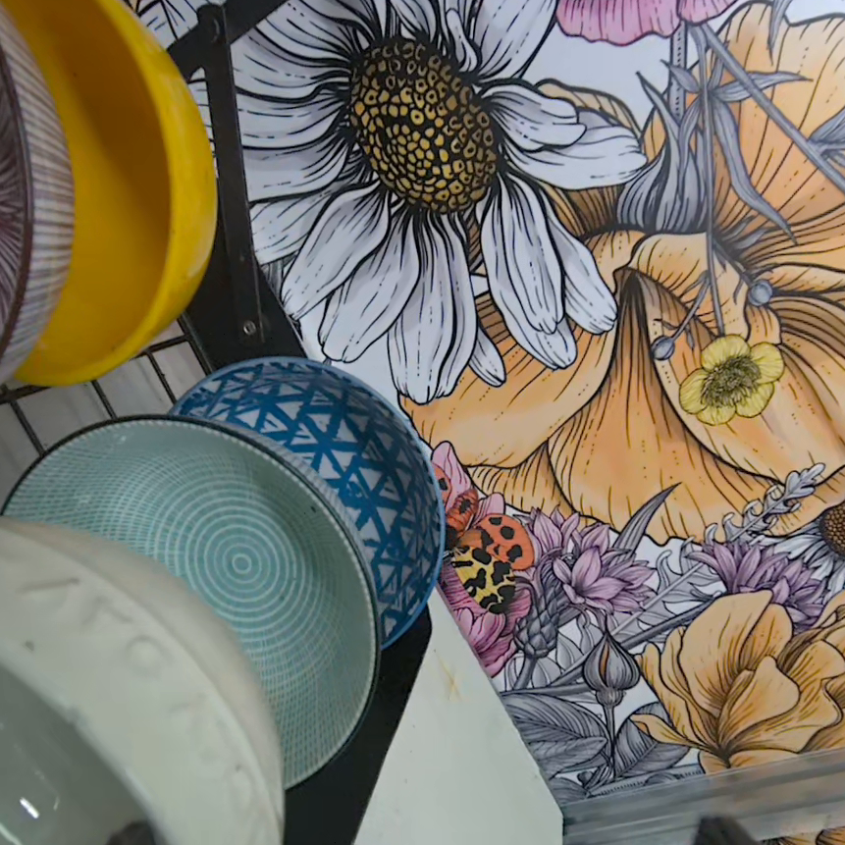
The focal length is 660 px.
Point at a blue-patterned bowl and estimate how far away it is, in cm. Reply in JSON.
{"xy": [300, 405], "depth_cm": 24.0}
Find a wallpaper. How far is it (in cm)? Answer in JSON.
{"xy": [836, 237], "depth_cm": 39.8}
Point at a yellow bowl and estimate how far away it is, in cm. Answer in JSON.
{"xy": [124, 98], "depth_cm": 18.1}
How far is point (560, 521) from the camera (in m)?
0.51
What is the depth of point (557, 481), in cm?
49.8
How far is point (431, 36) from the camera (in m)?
0.39
